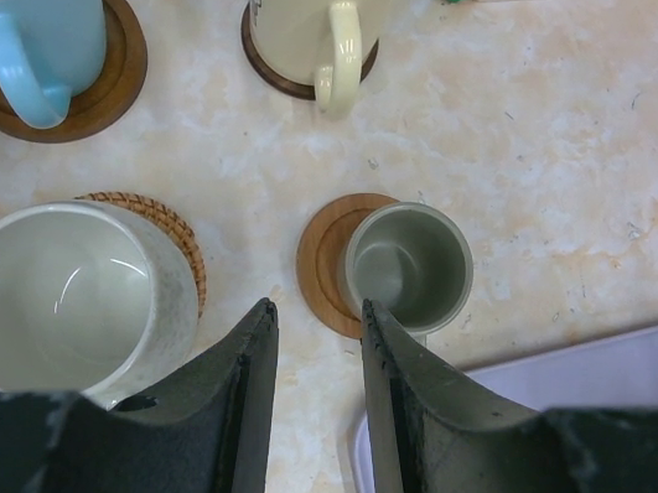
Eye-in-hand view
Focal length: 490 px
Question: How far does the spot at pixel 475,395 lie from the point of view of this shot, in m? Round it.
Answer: 0.08 meters

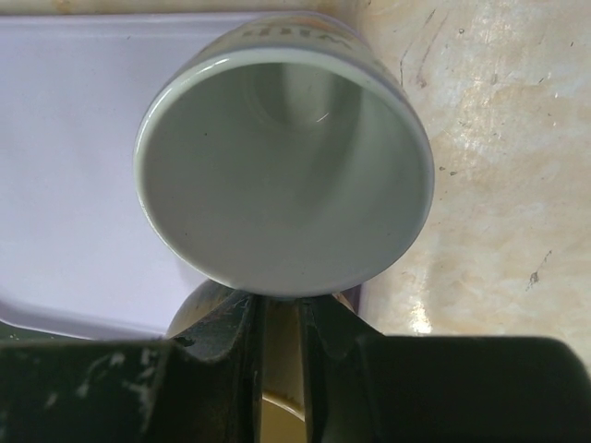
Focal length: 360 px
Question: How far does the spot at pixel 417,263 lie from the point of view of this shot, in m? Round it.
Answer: 0.20 meters

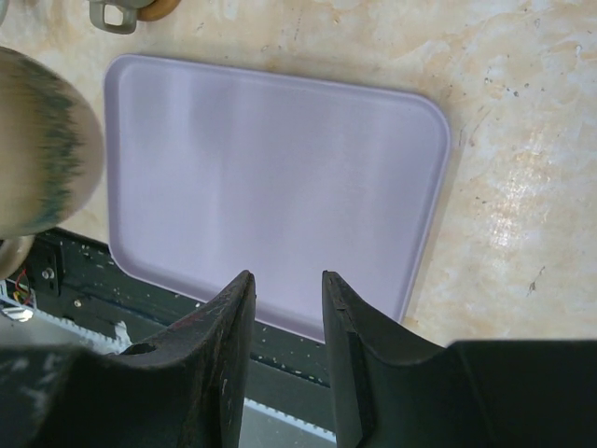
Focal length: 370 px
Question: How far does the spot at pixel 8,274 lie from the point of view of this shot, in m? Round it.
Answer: 0.45 meters

